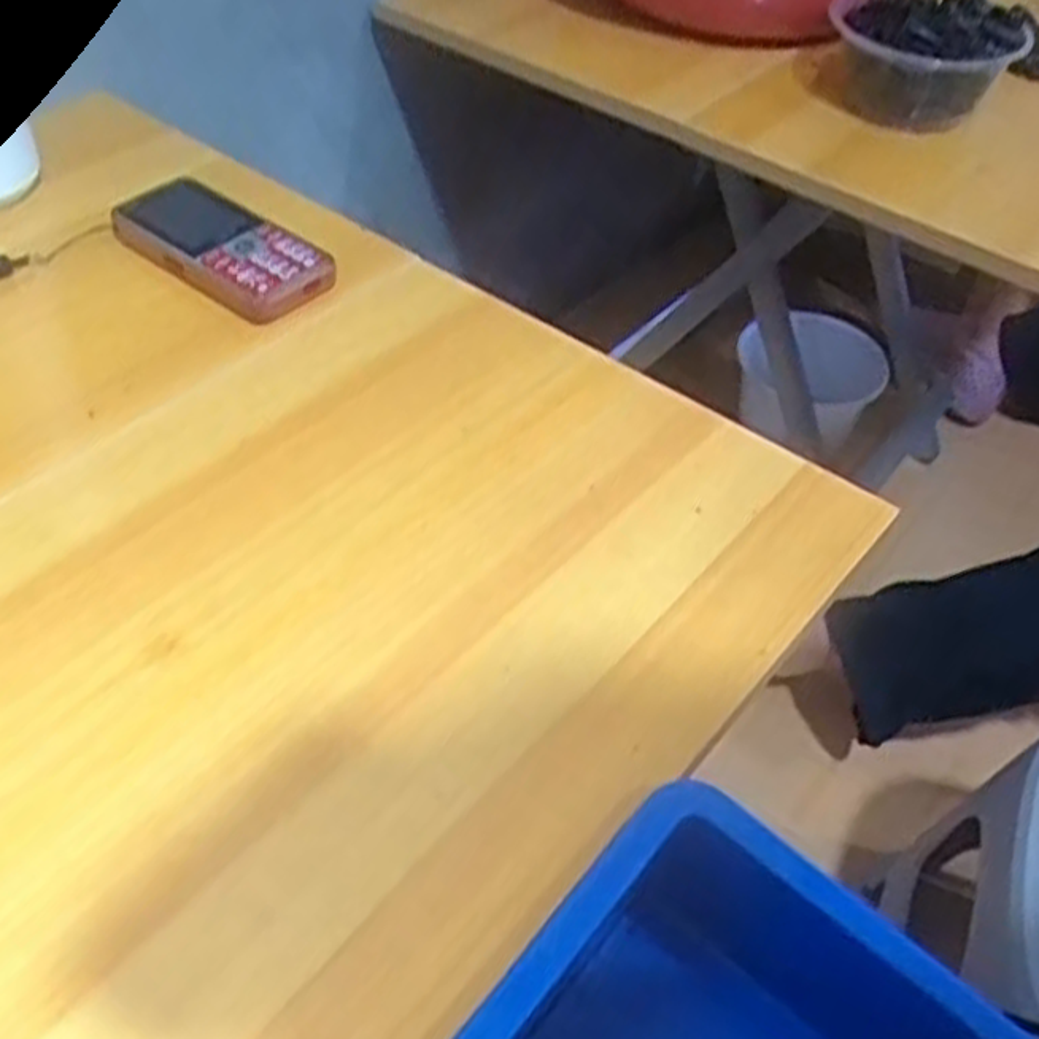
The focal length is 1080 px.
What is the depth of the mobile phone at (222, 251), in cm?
59.8
